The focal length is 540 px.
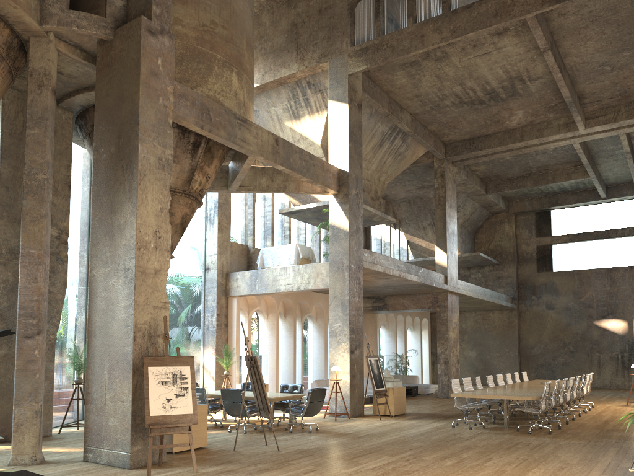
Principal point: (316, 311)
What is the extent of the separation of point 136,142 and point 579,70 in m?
12.9

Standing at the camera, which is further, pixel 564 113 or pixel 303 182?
pixel 564 113

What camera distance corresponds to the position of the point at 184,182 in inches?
438

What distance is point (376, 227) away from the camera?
25.1 metres

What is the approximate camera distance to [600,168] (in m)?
22.9

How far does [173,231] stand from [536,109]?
41.3 feet

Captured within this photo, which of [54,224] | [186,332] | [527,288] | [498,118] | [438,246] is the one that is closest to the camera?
[54,224]

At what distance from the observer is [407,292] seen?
2021 cm

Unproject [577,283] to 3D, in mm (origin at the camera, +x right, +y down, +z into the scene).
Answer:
(12490, -1347, 26103)

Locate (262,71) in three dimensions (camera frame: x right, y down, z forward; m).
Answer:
(-1.59, -6.95, 15.77)

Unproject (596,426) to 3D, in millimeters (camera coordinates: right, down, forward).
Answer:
(6134, 2509, 11940)

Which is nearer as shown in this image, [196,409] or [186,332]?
[196,409]

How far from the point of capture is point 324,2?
1466 cm

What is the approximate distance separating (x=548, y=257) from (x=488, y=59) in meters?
14.8

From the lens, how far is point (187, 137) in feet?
35.4

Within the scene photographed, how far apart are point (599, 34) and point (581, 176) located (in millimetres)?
10170

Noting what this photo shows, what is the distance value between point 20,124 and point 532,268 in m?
23.8

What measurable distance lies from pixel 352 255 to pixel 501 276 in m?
16.4

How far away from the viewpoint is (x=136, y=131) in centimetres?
781

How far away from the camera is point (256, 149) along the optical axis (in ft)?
37.0

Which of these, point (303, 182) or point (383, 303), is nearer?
point (303, 182)

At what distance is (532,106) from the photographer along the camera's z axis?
17187 millimetres

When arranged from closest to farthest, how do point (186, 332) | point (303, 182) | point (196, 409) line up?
point (196, 409), point (303, 182), point (186, 332)
